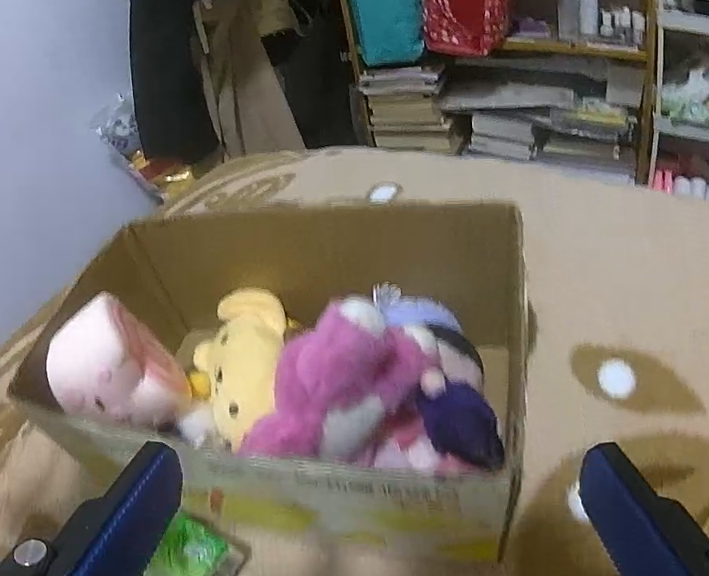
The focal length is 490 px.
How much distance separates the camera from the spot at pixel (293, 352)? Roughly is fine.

206 mm

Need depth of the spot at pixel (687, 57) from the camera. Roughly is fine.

845 mm

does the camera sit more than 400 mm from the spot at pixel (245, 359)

no

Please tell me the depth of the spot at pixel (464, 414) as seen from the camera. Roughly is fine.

212 mm

